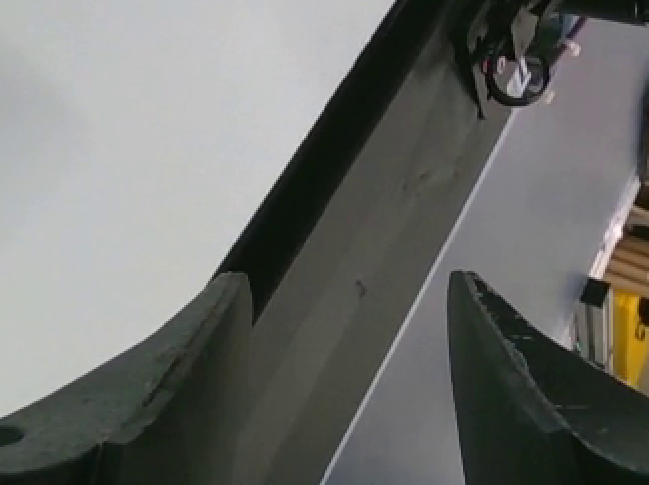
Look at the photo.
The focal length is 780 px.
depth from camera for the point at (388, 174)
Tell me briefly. The depth is 348 mm.
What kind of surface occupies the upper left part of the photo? A plain, smooth, whitish surface occupies that part of the photo.
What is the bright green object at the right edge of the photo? The brightly coloured object at the right edge is yellow rather than green, and its exact identity is unclear.
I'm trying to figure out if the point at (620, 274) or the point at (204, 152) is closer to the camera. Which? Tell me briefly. Going with the point at (204, 152).
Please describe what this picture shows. The picture shows two dark gripper fingers in front of a long grey beam with a black edge, which runs diagonally between a whitish surface and a grey one, with a dark mechanical part at the top and a yellow object at the right edge.
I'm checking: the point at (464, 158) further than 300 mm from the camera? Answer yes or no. Yes.
